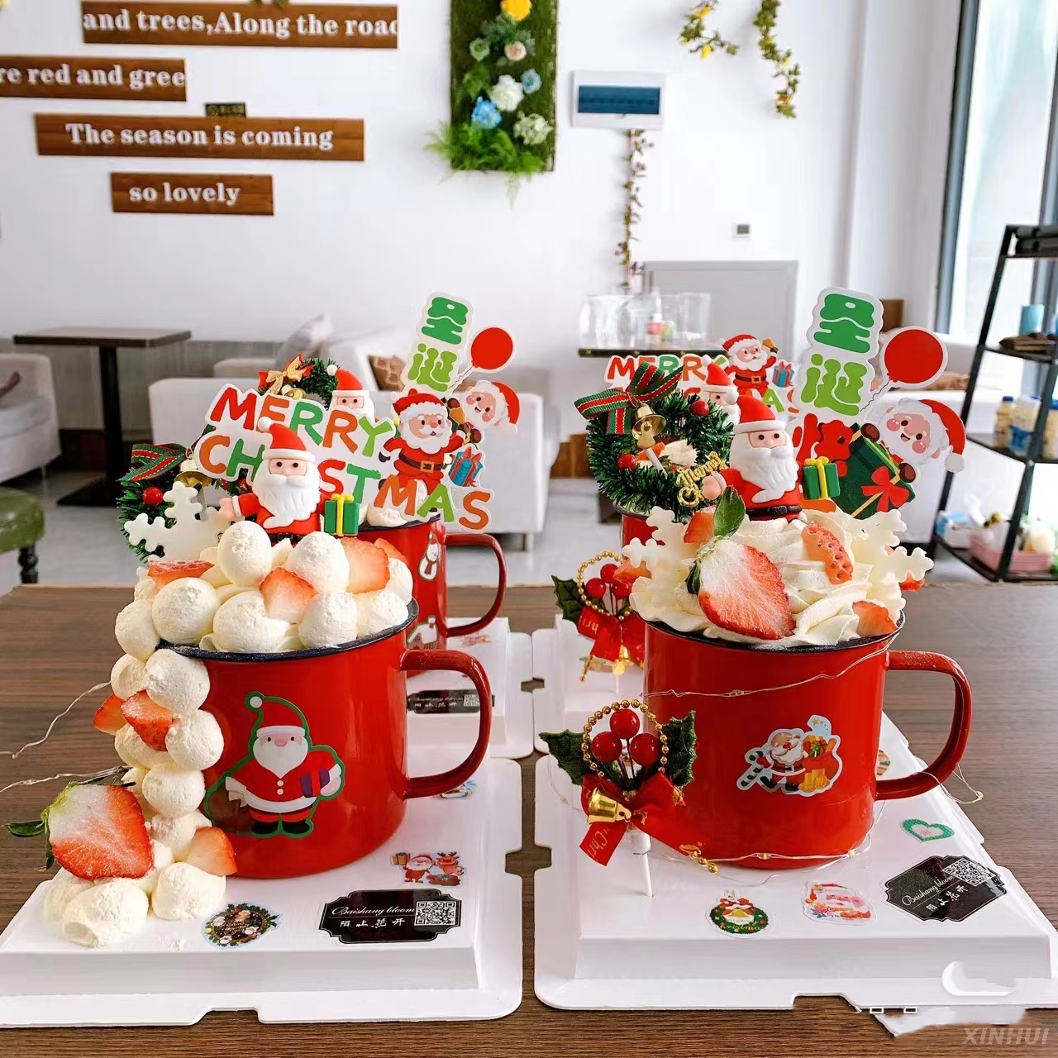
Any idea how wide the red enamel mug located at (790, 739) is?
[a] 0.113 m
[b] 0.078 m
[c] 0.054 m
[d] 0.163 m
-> [b]
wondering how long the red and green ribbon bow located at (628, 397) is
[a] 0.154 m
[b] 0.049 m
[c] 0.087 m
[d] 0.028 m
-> [b]
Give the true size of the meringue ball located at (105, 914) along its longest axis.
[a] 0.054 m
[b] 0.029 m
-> [b]
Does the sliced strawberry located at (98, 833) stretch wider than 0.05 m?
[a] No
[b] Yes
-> [a]
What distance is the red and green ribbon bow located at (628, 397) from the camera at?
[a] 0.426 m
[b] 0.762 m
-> [b]
